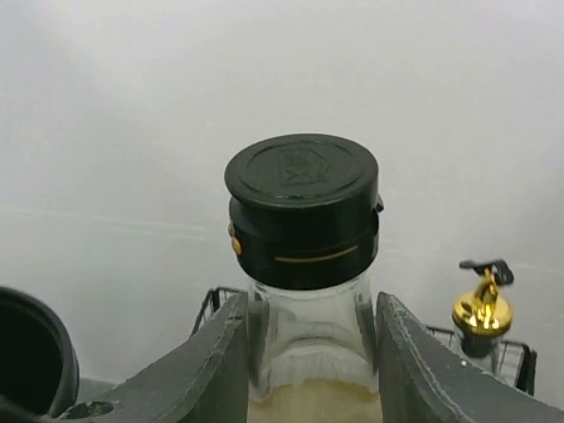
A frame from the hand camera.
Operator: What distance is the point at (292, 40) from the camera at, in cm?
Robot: 43.3 centimeters
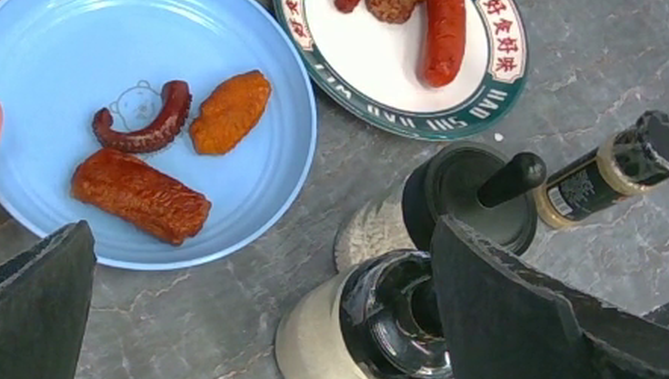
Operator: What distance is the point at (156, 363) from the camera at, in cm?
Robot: 33.8 centimeters
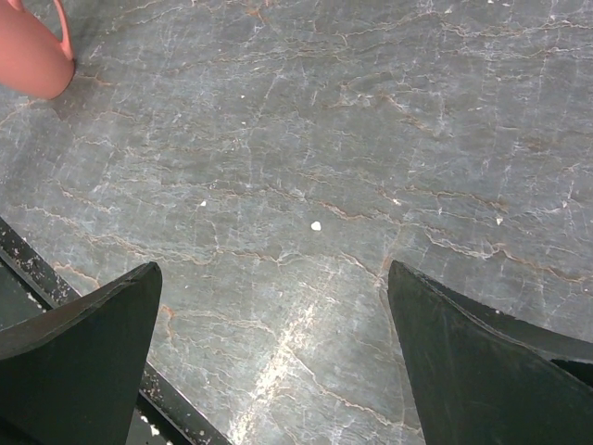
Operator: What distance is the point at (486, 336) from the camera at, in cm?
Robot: 8.2 centimeters
